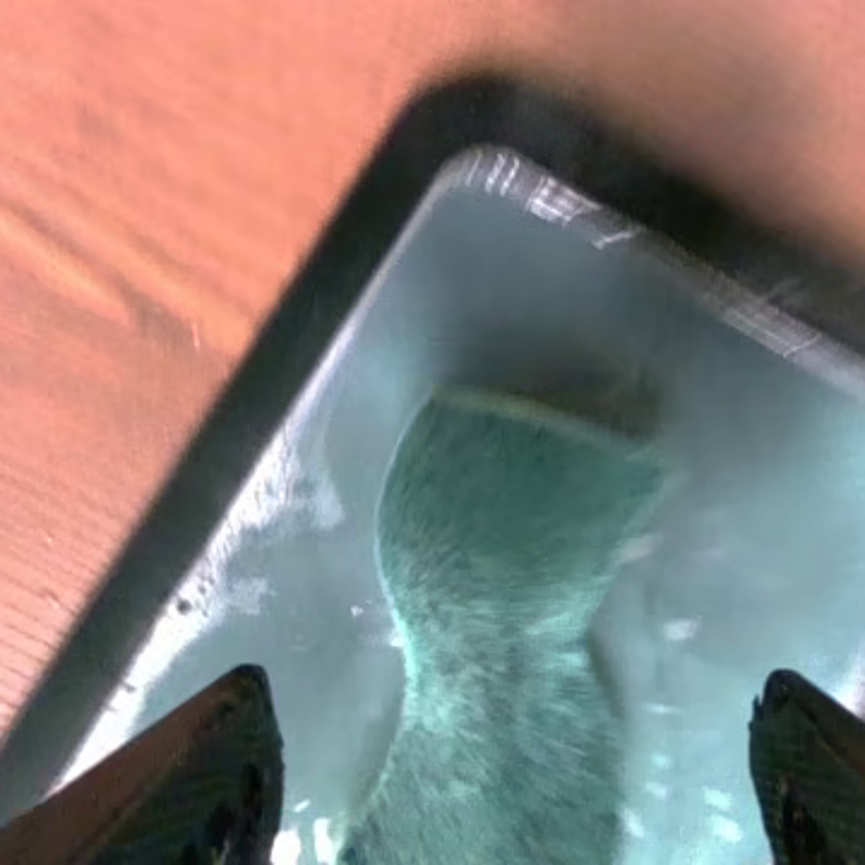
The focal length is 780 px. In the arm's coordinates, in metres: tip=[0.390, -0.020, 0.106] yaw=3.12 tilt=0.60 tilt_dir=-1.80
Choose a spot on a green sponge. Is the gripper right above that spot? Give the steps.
Green sponge: pixel (522, 491)
Going straight down, the gripper lands at: (462, 630)
Gap right in the picture ~ 0.013 m
Gap up in the picture ~ 0.031 m
Picture right, in the arm's axes = (cos(yaw), sin(yaw)) = (cos(3.12), sin(3.12)) = (-1.000, 0.022)
Picture up, in the arm's axes = (-sin(yaw), cos(yaw)) = (-0.022, -1.000)
Move = gap right * picture right + gap up * picture up = 0.013 * (-1.000, 0.022) + 0.031 * (-0.022, -1.000) = (-0.014, -0.031) m
New position = tip + move = (0.390, -0.020) + (-0.014, -0.031) = (0.376, -0.051) m
Length of the move = sqrt((-0.014)**2 + (-0.031)**2) = 0.034 m
Lined up (within 0.02 m)? 0.034 >= 0.02, so no
